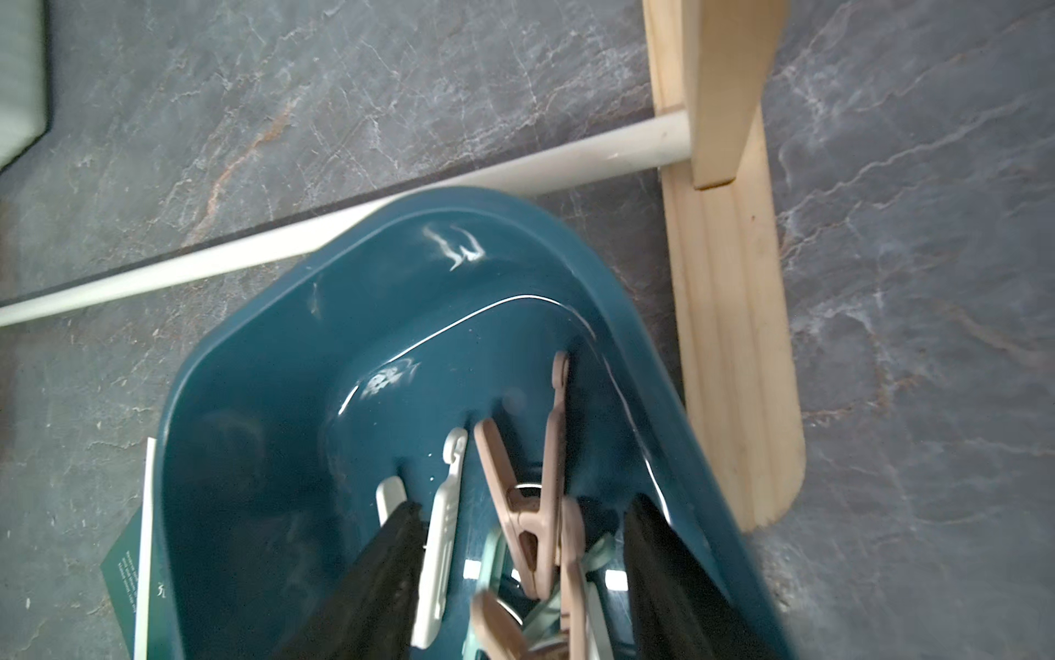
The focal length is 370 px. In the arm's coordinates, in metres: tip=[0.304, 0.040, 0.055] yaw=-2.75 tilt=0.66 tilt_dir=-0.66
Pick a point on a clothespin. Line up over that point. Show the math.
Clothespin: at (529, 516)
Where the gripper would land: (576, 481)
Offset right in the image: about -0.014 m
Offset up in the image: about -0.010 m
Image right, in the arm's axes = (cos(yaw), sin(yaw)) = (cos(-2.75), sin(-2.75)) = (-0.924, -0.382)
Image up, in the arm's axes = (-sin(yaw), cos(yaw)) = (0.382, -0.924)
Move = offset right * image right + offset up * image up = -0.014 * (-0.924, -0.382) + (-0.010) * (0.382, -0.924) = (0.009, 0.015) m
Goal = tip + move = (0.304, 0.040) + (0.009, 0.015) = (0.313, 0.055) m
Length of the move = sqrt(0.009^2 + 0.015^2) = 0.017 m
Lined up already (within 0.02 m)? 0.017 < 0.02, so yes
